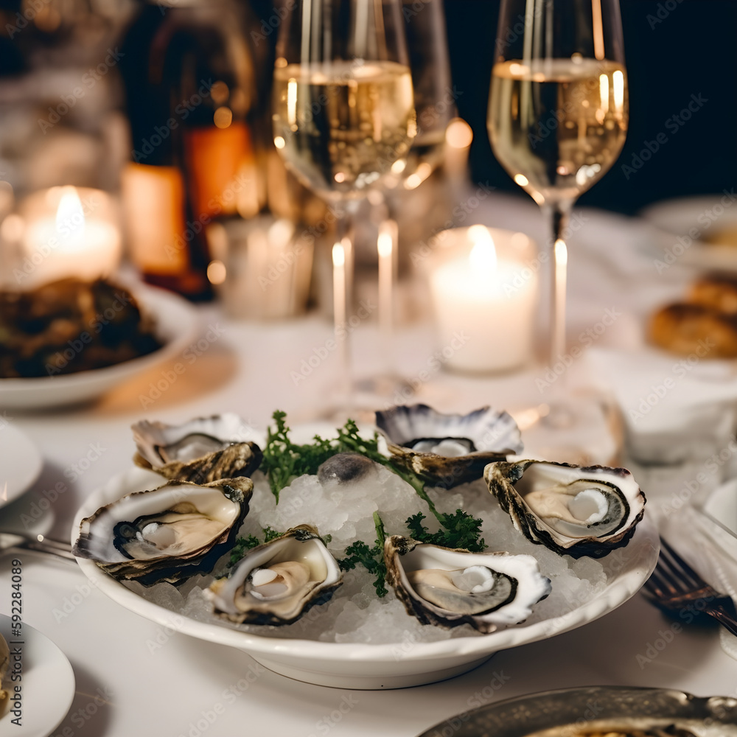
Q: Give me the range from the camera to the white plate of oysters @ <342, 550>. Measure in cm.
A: Approx. 63.7 centimeters
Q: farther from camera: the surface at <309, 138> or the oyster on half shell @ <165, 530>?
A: The surface at <309, 138>
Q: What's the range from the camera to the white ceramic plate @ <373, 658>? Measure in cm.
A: Approx. 57.4 centimeters
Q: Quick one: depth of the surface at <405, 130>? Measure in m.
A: Approx. 0.904 meters
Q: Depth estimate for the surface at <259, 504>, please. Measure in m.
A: Approx. 0.672 meters
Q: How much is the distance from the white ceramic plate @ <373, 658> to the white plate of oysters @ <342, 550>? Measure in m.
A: Approx. 0.075 meters
